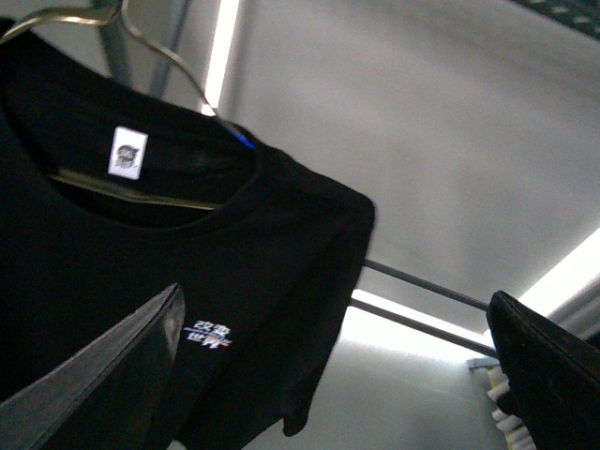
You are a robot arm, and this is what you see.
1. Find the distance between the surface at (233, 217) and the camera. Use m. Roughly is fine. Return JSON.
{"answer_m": 0.27}
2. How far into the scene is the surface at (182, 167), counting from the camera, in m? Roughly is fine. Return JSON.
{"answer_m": 0.27}
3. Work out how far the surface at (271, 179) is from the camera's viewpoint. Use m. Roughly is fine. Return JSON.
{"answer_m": 0.27}
